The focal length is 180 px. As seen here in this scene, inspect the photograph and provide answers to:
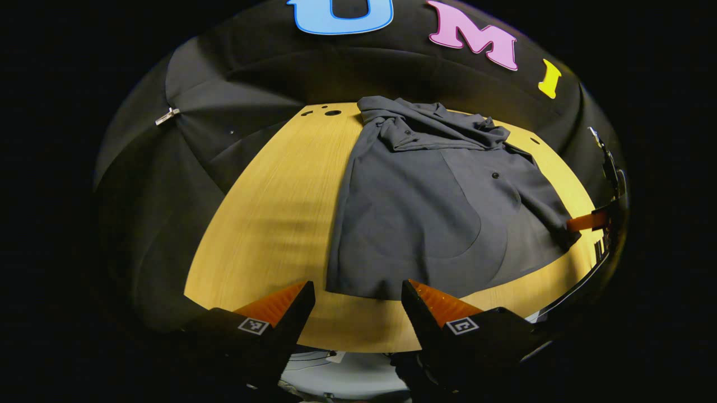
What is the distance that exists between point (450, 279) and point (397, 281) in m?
0.062

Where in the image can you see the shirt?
(551, 218)

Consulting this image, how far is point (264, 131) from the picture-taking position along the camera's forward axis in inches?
21.87

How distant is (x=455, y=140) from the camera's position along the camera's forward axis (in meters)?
0.338

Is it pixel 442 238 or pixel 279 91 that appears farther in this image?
pixel 279 91

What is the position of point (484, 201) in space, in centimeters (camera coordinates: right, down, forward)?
(20.0, -0.9, 23.5)

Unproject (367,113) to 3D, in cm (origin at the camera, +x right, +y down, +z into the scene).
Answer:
(2.1, -26.1, 38.8)

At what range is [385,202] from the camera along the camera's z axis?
10.00 inches

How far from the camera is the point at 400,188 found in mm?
269

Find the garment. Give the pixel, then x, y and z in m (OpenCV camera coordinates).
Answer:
(425, 212), at (0.093, 0.010, 0.235)

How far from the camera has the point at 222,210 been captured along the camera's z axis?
0.258 meters

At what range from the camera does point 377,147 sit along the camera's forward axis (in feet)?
1.102

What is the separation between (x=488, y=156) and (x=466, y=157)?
7.4cm

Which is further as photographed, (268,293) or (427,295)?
(268,293)

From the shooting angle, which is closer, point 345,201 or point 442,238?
point 442,238

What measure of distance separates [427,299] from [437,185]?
8.24 inches

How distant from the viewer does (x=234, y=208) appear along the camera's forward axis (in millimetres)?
260

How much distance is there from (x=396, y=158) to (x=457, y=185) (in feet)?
0.406

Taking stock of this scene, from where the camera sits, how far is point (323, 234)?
22.3 centimetres
